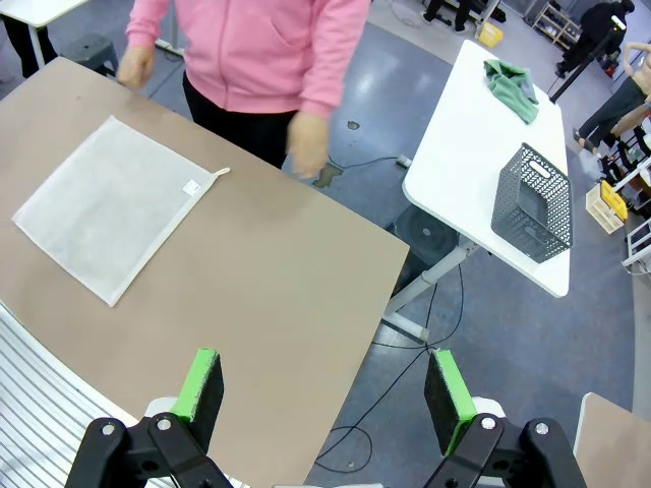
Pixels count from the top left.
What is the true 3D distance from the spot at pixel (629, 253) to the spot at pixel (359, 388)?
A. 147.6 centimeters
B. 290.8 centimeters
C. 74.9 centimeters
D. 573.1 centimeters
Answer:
B
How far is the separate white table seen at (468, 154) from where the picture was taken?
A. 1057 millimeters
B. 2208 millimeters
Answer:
A
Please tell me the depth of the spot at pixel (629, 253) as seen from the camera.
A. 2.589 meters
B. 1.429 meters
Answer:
A
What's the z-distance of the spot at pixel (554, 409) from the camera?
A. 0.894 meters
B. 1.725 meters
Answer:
B
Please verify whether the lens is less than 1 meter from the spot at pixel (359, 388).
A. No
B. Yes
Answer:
A
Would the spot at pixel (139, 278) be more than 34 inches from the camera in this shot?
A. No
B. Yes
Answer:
A
